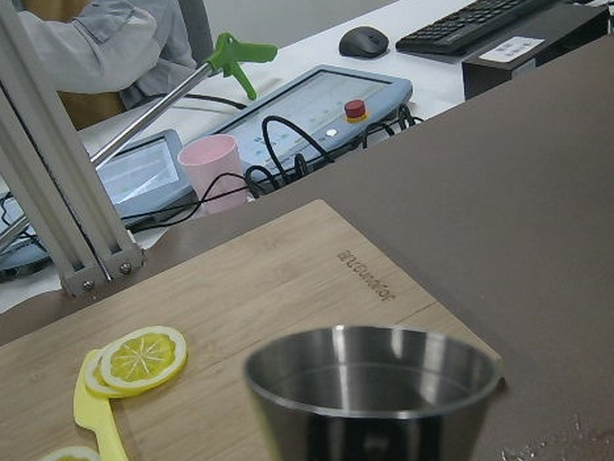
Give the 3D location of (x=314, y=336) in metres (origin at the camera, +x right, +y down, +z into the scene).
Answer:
(0.002, 0.033, 0.190)

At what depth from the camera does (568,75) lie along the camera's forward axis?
659mm

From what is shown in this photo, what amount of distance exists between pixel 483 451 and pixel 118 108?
1096 mm

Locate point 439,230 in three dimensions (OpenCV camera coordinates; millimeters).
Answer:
(106, 0, 489)

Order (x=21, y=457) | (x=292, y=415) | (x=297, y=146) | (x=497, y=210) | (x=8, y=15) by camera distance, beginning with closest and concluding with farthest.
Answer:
1. (x=292, y=415)
2. (x=21, y=457)
3. (x=8, y=15)
4. (x=497, y=210)
5. (x=297, y=146)

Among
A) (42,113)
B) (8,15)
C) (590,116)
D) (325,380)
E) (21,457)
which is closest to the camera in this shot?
(325,380)

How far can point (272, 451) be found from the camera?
155 millimetres

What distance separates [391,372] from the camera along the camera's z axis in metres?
0.19

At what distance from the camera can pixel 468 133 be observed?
0.60 meters

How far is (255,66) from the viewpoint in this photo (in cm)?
124.4

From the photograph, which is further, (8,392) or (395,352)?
(8,392)

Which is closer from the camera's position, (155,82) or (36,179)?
(36,179)

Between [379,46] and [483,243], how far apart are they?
755 mm

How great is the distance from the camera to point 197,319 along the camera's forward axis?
440mm

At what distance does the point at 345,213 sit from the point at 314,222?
41mm

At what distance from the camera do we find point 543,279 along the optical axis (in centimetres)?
41.6

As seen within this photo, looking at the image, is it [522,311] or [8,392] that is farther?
[8,392]

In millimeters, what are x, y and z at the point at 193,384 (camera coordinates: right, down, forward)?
(-72, 98, 389)

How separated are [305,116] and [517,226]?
510mm

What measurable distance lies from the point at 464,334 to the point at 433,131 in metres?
0.30

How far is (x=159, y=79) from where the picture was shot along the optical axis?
123.0 centimetres

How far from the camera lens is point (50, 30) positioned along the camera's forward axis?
98.8 cm

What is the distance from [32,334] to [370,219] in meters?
0.28
